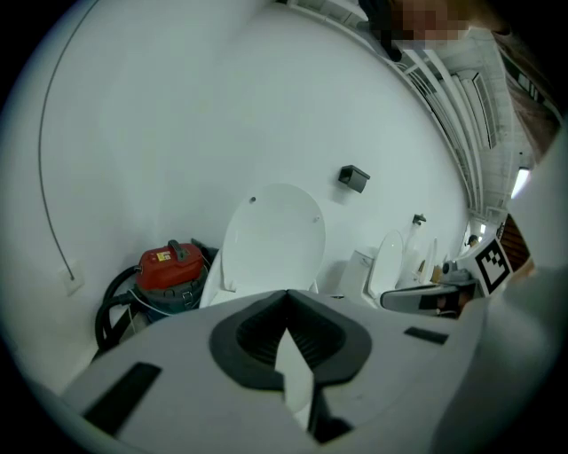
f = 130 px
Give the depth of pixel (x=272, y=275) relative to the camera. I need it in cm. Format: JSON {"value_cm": 47.6}
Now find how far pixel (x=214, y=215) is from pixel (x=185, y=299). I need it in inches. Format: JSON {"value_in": 18.4}
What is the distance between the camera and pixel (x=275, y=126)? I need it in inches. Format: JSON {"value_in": 26.5}
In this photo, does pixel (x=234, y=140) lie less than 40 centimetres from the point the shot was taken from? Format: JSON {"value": false}
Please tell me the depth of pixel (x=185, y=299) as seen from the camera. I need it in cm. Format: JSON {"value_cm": 40.5}
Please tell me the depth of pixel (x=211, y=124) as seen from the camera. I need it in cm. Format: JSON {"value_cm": 59.7}
